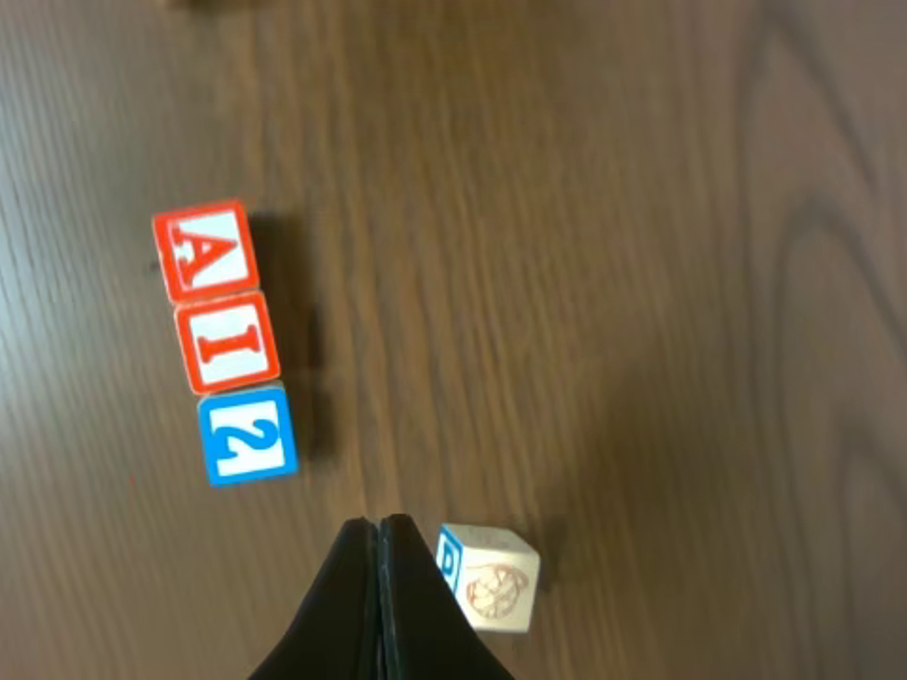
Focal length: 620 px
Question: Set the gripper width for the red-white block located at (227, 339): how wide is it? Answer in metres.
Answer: 0.029 m

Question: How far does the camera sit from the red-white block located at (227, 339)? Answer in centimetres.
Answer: 20.0 cm

